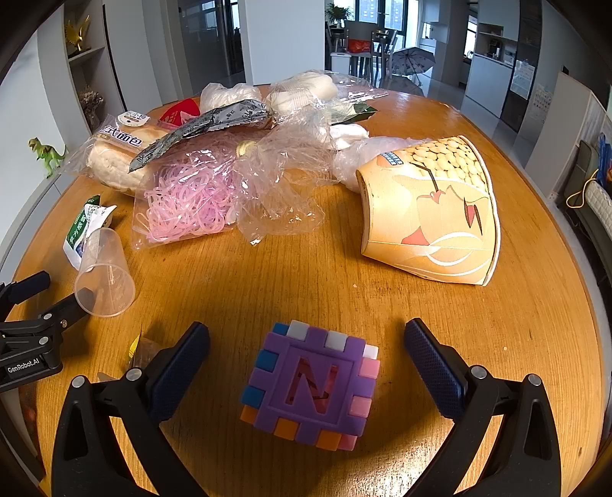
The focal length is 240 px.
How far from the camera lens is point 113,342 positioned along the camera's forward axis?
115mm

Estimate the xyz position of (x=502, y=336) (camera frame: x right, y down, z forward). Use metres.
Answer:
(0.140, 0.055, 0.119)

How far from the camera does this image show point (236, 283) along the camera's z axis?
146mm

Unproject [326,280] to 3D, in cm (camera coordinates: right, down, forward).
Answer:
(1.2, 1.3, 14.7)

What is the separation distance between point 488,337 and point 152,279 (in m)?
0.243

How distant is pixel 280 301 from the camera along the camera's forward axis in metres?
0.139

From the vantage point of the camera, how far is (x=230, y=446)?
8.8cm

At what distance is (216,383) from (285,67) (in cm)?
230.4

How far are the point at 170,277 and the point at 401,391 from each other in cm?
16.5

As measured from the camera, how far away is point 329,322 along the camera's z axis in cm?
13.1

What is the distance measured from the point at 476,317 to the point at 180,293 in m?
0.203

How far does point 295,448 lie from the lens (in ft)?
0.293

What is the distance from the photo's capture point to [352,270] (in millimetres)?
151

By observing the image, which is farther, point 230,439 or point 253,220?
point 253,220

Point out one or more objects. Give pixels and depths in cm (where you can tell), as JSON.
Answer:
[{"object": "clear cup", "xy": [103, 273]}, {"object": "purple foam letter cube", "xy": [311, 382]}, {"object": "crushed paper cup", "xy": [428, 210], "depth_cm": 11.8}, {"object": "silver wrapper", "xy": [202, 128]}]

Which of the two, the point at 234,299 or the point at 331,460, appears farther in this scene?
the point at 234,299

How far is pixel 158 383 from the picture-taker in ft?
0.207
